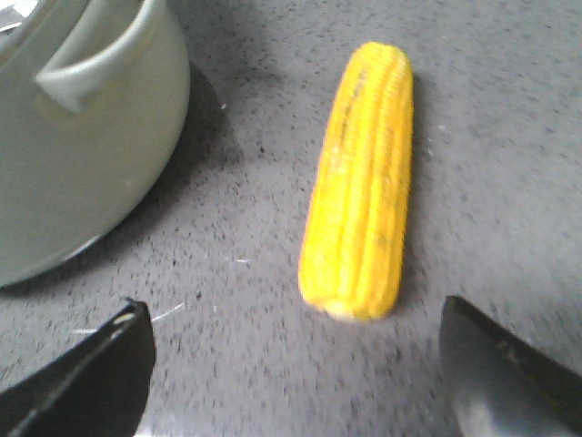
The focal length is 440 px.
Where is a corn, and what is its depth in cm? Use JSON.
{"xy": [350, 263], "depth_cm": 20.3}
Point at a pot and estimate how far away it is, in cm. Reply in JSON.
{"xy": [95, 76], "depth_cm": 18.1}
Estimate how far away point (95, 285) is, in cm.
27.5
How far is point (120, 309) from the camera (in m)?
0.266
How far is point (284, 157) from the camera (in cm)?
29.0
